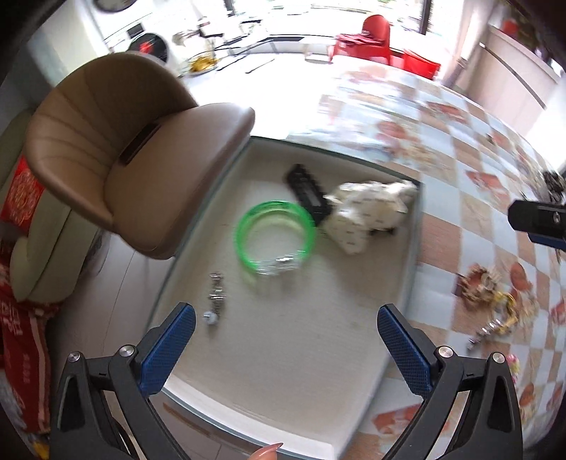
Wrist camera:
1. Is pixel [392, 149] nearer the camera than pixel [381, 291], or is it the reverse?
Pixel [381, 291].
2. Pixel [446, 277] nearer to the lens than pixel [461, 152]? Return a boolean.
True
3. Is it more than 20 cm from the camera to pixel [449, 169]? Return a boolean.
True
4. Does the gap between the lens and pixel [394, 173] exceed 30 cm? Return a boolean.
False
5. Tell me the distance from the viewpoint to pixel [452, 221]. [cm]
About 21.8 cm.
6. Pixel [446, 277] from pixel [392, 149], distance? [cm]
About 18.9 cm.
